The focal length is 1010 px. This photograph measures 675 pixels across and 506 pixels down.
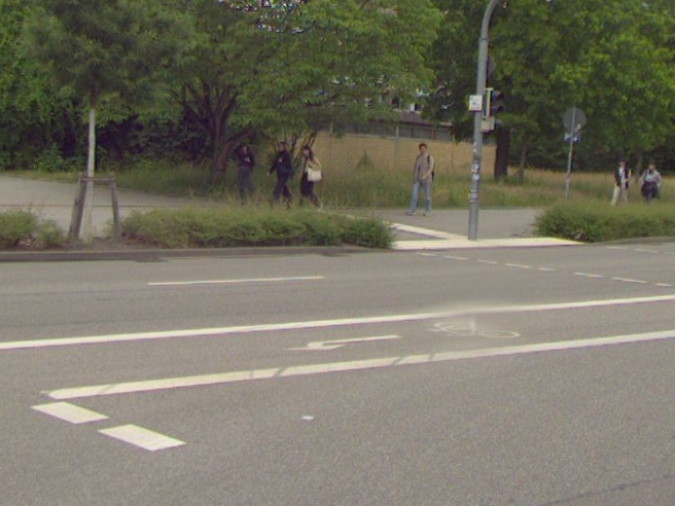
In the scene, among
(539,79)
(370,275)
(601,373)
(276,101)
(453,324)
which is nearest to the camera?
(601,373)

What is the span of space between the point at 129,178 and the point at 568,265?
15.8 m

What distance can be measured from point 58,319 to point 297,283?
4399 millimetres

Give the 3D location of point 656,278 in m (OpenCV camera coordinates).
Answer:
(4.79, 0.33, 16.25)

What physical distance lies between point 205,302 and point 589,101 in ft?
91.5

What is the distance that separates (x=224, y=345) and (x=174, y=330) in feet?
2.16

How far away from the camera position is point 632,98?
3577 cm

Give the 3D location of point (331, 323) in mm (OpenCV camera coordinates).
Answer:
(-81, 659, 10172)

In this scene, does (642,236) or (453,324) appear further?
(642,236)

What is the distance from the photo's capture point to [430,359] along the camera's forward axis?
851 centimetres

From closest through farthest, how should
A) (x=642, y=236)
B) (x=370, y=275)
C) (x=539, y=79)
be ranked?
(x=370, y=275), (x=642, y=236), (x=539, y=79)

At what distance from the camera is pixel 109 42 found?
1558 centimetres

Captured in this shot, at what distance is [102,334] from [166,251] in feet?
25.5

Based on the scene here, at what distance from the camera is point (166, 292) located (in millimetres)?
11748

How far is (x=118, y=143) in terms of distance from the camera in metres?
35.9

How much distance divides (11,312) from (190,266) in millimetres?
5095

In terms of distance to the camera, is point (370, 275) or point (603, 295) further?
point (370, 275)

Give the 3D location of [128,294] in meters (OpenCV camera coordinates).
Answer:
(-2.40, 0.46, 11.41)

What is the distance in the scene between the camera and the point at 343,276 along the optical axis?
47.2 feet

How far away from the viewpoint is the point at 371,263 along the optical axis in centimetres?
1648

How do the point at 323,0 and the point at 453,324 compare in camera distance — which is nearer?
the point at 453,324

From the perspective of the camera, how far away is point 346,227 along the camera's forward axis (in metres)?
19.7

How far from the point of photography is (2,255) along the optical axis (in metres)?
14.6
